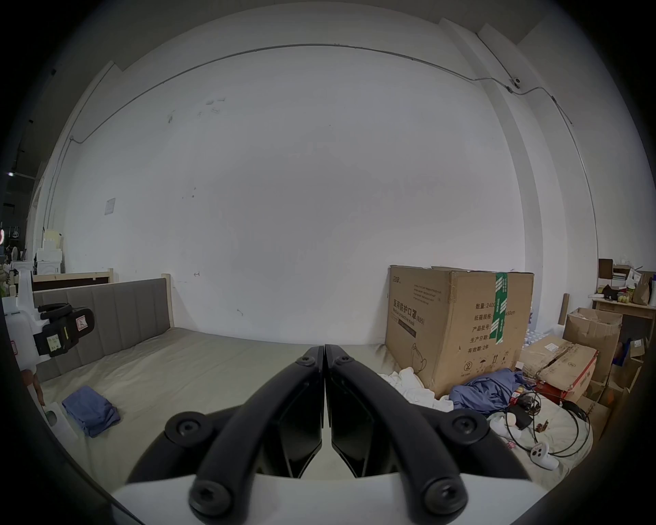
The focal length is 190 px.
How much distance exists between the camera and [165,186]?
1116mm

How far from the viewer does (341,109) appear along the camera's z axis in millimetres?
1126

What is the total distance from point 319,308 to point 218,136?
1.46 metres

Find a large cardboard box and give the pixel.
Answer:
(458, 327)

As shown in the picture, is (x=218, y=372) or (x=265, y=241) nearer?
(x=218, y=372)

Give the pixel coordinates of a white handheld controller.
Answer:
(543,455)

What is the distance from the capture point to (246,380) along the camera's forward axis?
669 mm

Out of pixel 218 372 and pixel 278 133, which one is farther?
pixel 278 133

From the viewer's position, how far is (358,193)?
3.740 feet

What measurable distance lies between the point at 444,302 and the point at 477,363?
314mm

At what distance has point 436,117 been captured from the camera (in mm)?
1119

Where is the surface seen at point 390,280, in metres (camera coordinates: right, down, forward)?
(0.378, 0.107, 1.132)

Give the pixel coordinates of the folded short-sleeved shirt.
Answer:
[92, 414]

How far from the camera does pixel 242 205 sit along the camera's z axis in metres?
1.13

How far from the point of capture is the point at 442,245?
1.14m

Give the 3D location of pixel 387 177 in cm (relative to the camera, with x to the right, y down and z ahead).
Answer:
(38.2, -54.8, 113.7)

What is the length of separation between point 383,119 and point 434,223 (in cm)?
83.6

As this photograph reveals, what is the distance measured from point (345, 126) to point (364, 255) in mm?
910

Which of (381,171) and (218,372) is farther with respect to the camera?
(381,171)

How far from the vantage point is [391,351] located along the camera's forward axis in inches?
39.98
